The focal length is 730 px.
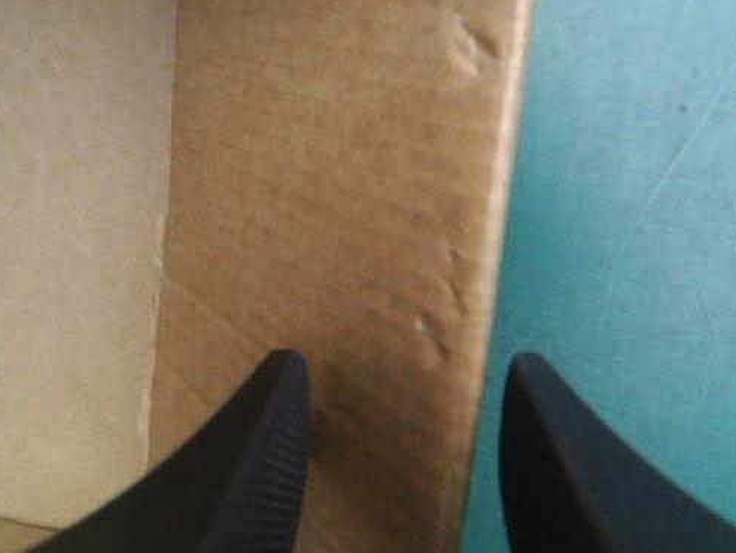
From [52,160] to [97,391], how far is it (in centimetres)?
6.8

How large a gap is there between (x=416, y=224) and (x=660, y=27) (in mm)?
120

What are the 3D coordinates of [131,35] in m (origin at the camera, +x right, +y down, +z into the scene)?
(-0.064, -0.066, 0.200)

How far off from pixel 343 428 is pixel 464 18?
6.9 cm

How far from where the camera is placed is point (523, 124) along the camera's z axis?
0.197 metres

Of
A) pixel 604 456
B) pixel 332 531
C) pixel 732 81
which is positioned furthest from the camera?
pixel 732 81

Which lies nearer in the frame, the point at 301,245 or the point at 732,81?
the point at 301,245

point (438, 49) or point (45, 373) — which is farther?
point (45, 373)

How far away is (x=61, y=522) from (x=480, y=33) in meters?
0.205

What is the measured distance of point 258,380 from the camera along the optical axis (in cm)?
10.7

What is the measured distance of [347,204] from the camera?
0.402ft

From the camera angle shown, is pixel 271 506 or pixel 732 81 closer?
pixel 271 506

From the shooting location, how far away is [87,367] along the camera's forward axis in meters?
0.222

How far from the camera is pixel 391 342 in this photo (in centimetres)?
11.5

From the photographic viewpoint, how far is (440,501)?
10.7 cm

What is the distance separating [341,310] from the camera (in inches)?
4.94

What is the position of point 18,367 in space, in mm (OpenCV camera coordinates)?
(-102, 26, 226)

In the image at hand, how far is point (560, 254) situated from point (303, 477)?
4.41 inches

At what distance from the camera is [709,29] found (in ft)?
0.609

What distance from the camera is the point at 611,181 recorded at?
0.644ft

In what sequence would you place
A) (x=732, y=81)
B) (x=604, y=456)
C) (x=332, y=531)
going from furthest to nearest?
(x=732, y=81) > (x=332, y=531) > (x=604, y=456)

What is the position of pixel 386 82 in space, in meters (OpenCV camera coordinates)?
(0.003, -0.030, 0.112)

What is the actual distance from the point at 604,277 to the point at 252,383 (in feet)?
0.414
